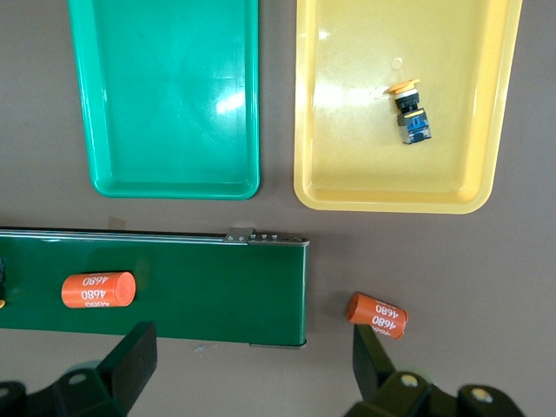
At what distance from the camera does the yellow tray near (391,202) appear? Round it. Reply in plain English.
I'd estimate 18 inches.
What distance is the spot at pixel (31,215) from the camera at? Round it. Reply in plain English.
Estimated at 21 inches.
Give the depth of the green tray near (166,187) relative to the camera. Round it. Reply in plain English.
Depth: 20 inches.
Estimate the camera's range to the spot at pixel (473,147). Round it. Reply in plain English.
18 inches, roughly.
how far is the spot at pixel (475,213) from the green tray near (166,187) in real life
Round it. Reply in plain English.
It's about 18 inches.
